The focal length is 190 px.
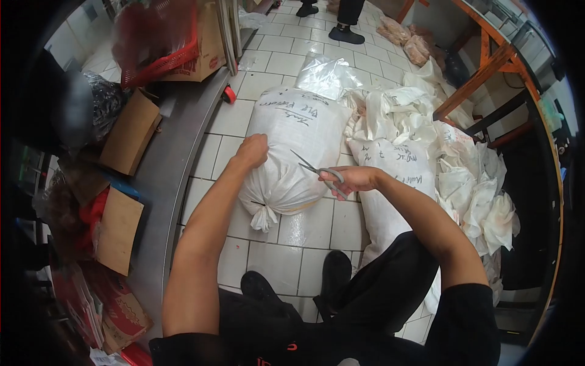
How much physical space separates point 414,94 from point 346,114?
412 mm

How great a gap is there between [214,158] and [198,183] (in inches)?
4.94

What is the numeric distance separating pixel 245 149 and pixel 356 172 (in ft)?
0.86

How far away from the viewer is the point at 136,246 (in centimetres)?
46.1

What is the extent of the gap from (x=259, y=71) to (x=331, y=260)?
3.229 feet

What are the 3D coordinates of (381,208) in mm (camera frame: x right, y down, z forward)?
(301, 105, 615)

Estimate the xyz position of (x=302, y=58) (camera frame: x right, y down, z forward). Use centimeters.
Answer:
(2.8, -70.7, 94.1)

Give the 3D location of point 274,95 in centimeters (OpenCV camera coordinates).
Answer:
(-8.6, -31.9, 66.7)

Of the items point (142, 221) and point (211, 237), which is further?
point (142, 221)

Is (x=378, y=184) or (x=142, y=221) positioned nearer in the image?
(x=378, y=184)

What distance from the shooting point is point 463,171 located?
2.075ft

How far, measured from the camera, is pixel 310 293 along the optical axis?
0.65 m

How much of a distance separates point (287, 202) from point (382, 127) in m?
0.48

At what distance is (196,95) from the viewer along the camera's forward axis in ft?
2.01

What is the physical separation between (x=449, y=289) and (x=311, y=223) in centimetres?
57.6

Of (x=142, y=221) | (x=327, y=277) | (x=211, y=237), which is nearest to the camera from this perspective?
(x=211, y=237)

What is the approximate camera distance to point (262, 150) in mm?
461

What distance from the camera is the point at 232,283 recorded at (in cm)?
62.4

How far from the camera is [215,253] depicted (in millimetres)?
272

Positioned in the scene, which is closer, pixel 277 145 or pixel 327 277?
pixel 277 145

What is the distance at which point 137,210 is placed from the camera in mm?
388

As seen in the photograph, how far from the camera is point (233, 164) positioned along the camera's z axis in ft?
1.29

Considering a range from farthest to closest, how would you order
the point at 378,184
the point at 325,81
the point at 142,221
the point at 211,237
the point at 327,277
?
the point at 325,81, the point at 327,277, the point at 142,221, the point at 378,184, the point at 211,237
